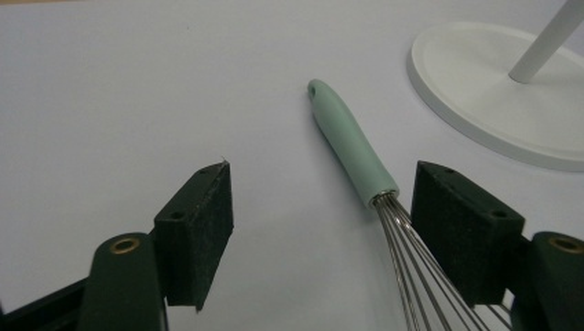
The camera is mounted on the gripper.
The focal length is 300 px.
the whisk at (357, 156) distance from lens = 186 millimetres
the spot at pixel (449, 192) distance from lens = 82 millimetres
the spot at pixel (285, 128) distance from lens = 227 millimetres
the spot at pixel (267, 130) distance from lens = 224 millimetres
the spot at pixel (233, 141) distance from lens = 215 millimetres
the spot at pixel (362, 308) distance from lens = 154 millimetres
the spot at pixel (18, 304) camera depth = 142 millimetres
